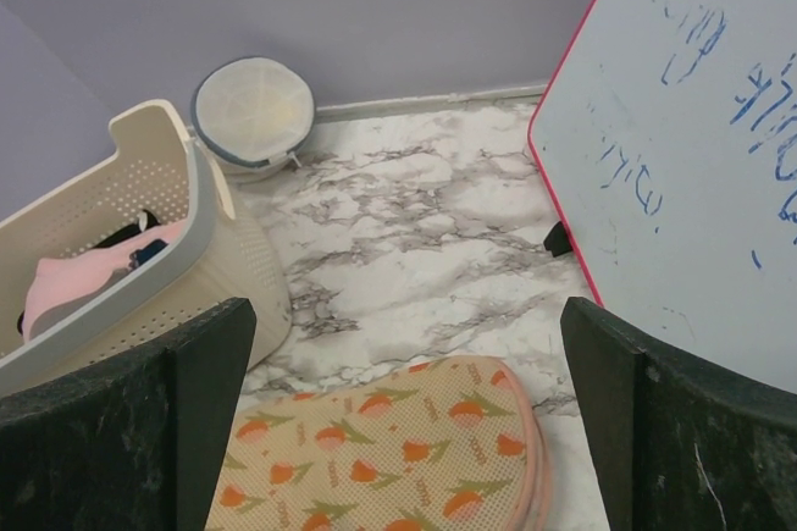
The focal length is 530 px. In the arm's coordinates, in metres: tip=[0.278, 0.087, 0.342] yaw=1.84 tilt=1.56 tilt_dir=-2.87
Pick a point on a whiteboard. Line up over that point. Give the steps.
Whiteboard: at (735, 131)
Going straight down, the gripper lands at: (554, 528)
Error right in the picture ≈ 0.169 m
Error up in the picture ≈ 0.188 m
Picture right, in the arm's axes = (cos(yaw), sin(yaw)) = (cos(1.84), sin(1.84)) = (-0.266, 0.964)
Picture up, in the arm's axes = (-sin(yaw), cos(yaw)) = (-0.964, -0.266)
Move = error right × picture right + error up × picture up = 0.169 × (-0.266, 0.964) + 0.188 × (-0.964, -0.266) = (-0.226, 0.113) m
Goal = tip + move = (0.278, 0.087) + (-0.226, 0.113) = (0.052, 0.200) m
Distance to move = √((-0.226)² + 0.113²) = 0.253 m
Already lined up (within 0.02 m)? 0.253 ≥ 0.02, so no
